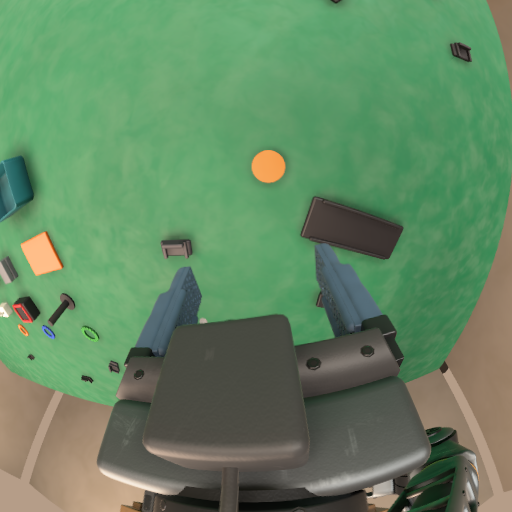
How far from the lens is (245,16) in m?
0.16

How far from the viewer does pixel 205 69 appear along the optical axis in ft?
0.65

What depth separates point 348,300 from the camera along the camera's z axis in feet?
0.32

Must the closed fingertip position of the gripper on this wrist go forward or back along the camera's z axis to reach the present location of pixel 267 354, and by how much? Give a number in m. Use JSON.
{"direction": "back", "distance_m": 0.114}

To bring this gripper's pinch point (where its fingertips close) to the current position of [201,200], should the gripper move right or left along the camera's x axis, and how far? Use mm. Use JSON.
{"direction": "left", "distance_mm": 70}

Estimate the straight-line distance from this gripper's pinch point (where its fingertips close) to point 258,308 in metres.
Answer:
0.23

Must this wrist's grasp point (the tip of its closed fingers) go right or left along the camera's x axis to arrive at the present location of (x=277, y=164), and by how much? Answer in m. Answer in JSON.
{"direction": "right", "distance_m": 0.027}

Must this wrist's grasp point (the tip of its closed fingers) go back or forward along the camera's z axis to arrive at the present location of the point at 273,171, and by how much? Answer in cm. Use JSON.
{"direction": "forward", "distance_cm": 10.1}

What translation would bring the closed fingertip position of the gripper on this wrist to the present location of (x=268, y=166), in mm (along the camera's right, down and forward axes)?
(16, -119, 98)

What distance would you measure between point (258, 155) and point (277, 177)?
1.40 inches

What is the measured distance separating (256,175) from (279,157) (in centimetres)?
3.5

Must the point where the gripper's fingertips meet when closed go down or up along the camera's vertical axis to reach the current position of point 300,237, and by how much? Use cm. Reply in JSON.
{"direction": "up", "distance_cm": 3.7}

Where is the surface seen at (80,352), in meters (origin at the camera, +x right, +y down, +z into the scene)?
(-0.504, 0.277, 0.469)

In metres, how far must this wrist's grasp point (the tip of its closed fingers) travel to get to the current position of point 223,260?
0.17

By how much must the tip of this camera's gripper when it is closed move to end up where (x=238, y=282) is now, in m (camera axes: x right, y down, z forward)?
(-0.026, 0.029, 0.187)

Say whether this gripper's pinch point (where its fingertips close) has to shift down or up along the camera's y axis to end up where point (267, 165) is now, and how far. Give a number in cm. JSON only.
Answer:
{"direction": "up", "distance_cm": 12.0}

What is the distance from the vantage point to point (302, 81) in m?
0.21

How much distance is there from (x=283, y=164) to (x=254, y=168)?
0.04 meters

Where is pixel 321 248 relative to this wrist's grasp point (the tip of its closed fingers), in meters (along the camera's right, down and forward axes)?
(0.043, -0.016, -0.016)

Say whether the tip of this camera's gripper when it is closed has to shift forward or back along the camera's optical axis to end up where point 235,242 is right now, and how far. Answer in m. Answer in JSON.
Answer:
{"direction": "forward", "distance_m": 0.153}
